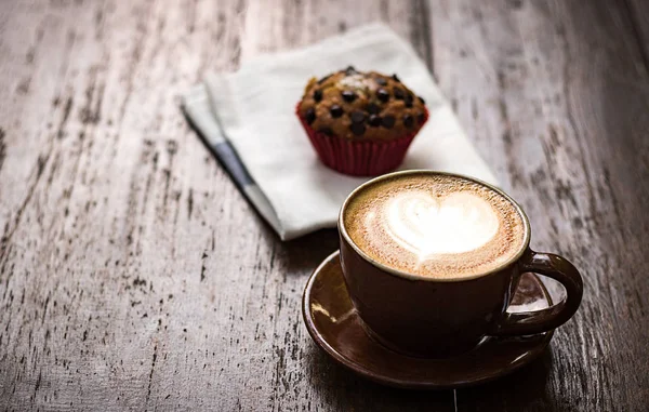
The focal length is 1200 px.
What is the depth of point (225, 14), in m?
1.06
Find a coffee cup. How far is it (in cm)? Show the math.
Location: (442, 264)
Edges: (339, 227), (577, 307)
Size in the image = sqrt((577 - 339)^2 + (307 - 227)^2) = 251 px
Actual size ≈ 13.2 cm
Distance = focal length * actual size / size in the image = 1200 * 13.2 / 251 = 63.1 cm
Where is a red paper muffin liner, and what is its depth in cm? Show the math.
Location: (359, 151)
Edges: (314, 147), (405, 156)
Size in the image = sqrt((405 - 314)^2 + (156 - 147)^2) = 91 px
Actual size ≈ 6.3 cm
Distance = focal length * actual size / size in the image = 1200 * 6.3 / 91 = 83.1 cm
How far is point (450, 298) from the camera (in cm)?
60.9
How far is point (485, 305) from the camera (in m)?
0.62
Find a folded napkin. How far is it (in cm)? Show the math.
Location: (282, 141)
Edges: (202, 136), (453, 115)
Size in the image = sqrt((453 - 202)^2 + (136 - 115)^2) = 252 px
Actual size ≈ 18.5 cm
Distance = focal length * actual size / size in the image = 1200 * 18.5 / 252 = 88.1 cm
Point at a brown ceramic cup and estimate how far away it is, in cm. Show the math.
Location: (451, 298)
Edges: (349, 292), (579, 298)
Size in the image = sqrt((579 - 349)^2 + (298 - 292)^2) = 230 px
Actual size ≈ 11.9 cm
Distance = focal length * actual size / size in the image = 1200 * 11.9 / 230 = 62.1 cm
